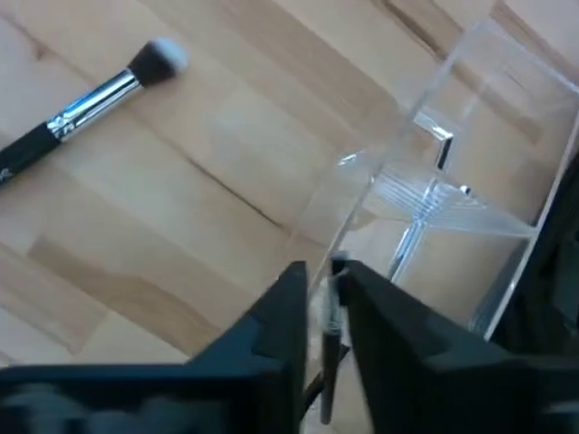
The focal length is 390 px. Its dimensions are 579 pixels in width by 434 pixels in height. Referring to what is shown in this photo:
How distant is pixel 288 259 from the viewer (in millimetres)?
213

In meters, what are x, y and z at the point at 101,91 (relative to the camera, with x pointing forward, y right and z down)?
(0.186, -0.088, -0.059)

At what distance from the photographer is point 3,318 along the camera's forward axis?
0.191m

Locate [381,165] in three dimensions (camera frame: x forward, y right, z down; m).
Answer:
(0.219, 0.052, -0.029)

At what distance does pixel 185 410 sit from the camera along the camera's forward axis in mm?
35

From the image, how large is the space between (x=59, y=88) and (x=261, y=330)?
183mm

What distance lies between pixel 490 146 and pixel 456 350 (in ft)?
0.664

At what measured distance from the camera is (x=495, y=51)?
228 millimetres

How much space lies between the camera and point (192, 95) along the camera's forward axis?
201 millimetres

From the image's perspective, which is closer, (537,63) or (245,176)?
(245,176)

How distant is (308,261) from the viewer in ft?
0.702

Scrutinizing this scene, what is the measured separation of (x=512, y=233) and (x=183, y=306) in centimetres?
19.0

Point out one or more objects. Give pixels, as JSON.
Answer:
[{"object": "clear container", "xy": [479, 181]}]

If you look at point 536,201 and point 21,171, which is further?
point 536,201

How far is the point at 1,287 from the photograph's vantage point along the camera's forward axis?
0.190m

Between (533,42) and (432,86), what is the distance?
0.073 m

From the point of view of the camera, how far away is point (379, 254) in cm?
22.1
